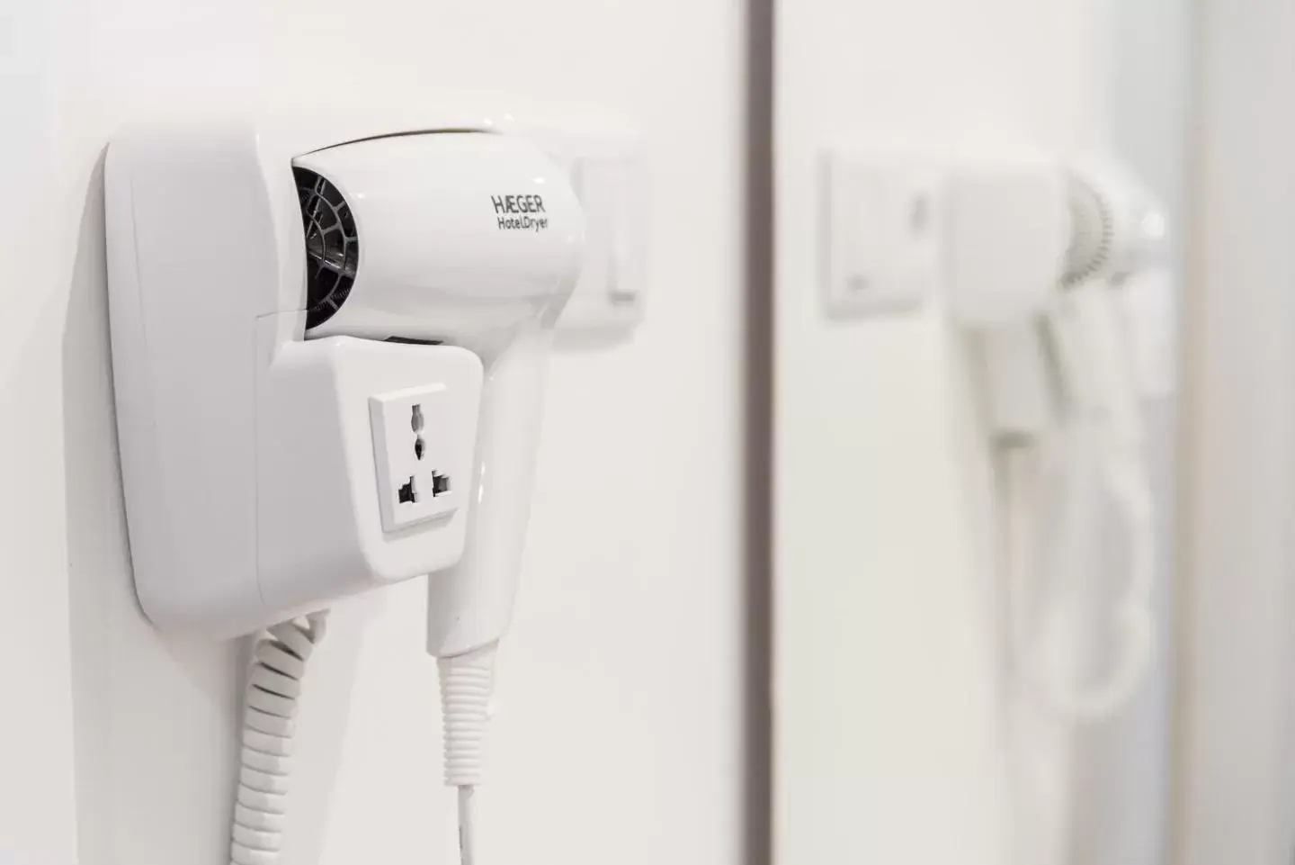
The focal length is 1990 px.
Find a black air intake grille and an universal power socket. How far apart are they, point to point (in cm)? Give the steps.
Black air intake grille: pixel (326, 246), depth ~ 64.0 cm
Universal power socket: pixel (423, 452), depth ~ 65.2 cm
Difference in the image plane ~ 7.2 cm
Depth difference = 65.2 - 64.0 = 1.2 cm
Distance = sqrt(difference in the image plane**2 + depth difference**2) = sqrt(7.2**2 + 1.2**2) = 7.3 cm
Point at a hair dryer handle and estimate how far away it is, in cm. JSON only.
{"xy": [495, 503], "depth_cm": 72.0}
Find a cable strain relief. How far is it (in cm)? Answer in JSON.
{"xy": [467, 712], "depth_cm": 72.4}
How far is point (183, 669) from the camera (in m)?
0.68
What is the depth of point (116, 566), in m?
0.66
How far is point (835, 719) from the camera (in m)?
1.06
